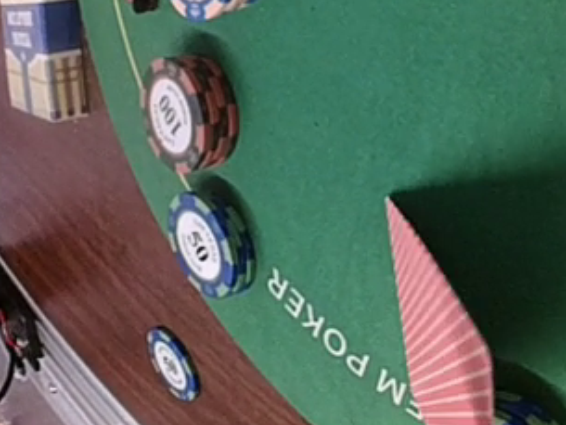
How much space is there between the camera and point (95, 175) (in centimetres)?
31.4

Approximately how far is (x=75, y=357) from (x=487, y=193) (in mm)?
385

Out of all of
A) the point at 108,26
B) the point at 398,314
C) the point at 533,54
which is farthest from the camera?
the point at 108,26

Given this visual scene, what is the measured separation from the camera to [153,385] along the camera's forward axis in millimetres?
347

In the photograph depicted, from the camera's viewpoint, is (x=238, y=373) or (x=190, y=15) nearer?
(x=190, y=15)

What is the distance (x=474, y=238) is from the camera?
0.492 feet

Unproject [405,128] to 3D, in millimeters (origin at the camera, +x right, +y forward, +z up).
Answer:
(31, 155, 21)

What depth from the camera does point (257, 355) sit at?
0.801ft

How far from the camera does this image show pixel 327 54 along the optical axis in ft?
0.55

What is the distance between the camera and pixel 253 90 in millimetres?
194

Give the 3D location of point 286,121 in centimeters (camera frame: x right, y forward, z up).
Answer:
(0.1, 18.7, 2.7)

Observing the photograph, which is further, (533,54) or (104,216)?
(104,216)

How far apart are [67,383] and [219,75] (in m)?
0.38

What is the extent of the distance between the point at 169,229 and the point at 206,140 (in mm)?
53

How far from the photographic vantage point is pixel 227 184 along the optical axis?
221mm

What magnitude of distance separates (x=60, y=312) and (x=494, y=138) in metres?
0.38

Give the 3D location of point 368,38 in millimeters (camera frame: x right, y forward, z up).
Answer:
(21, 154, 44)

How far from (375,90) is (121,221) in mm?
183

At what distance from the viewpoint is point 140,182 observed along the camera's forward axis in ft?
0.89

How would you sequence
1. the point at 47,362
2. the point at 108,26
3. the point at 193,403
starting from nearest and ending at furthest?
the point at 108,26 < the point at 193,403 < the point at 47,362

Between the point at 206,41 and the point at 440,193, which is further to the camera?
the point at 206,41

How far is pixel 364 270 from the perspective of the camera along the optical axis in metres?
0.18

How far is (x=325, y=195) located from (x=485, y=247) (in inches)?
2.10
